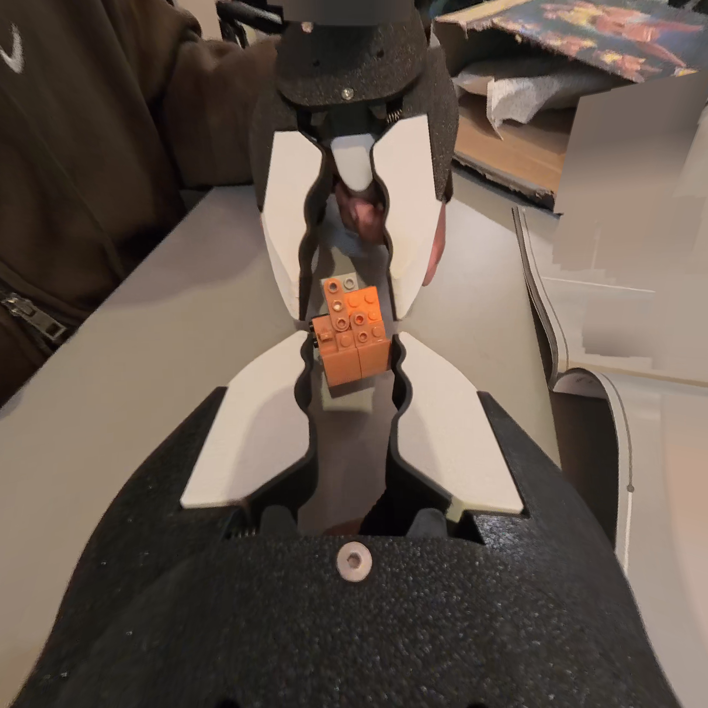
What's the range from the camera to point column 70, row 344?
20.1 cm
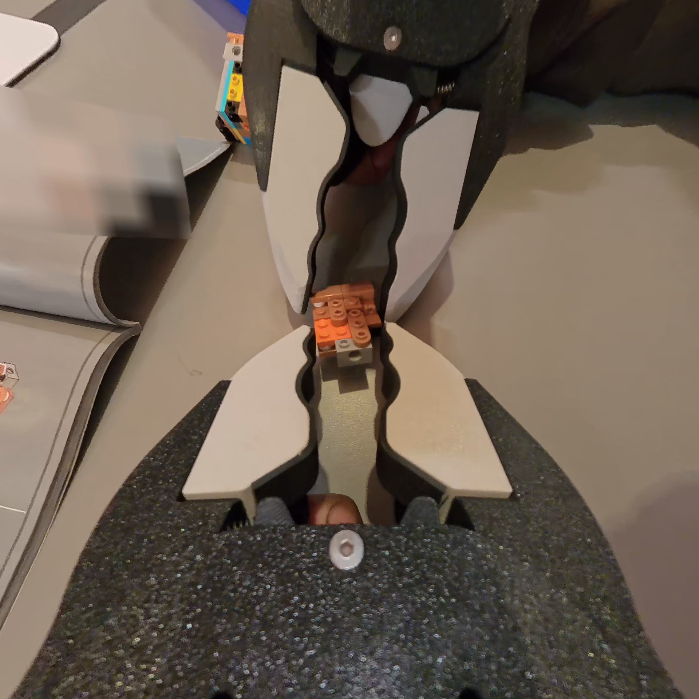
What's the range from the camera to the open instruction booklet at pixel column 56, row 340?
15.1 cm
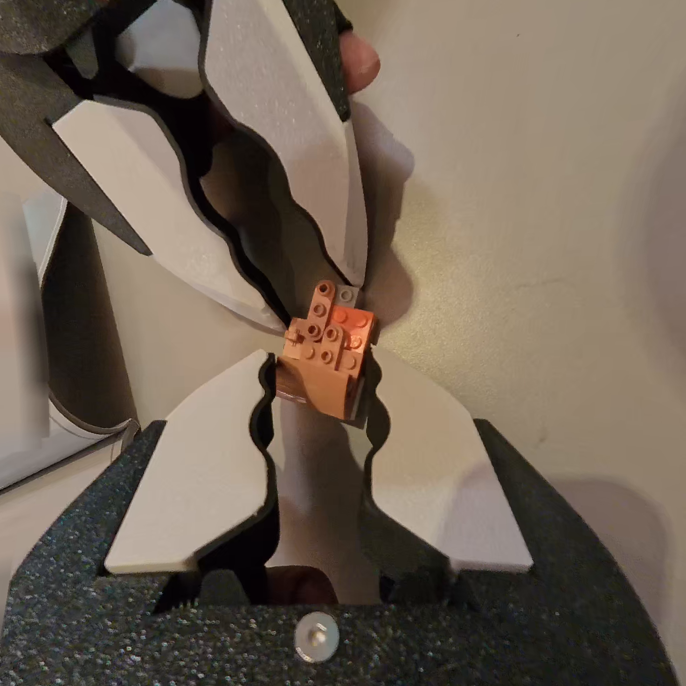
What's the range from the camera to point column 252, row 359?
11.7 cm
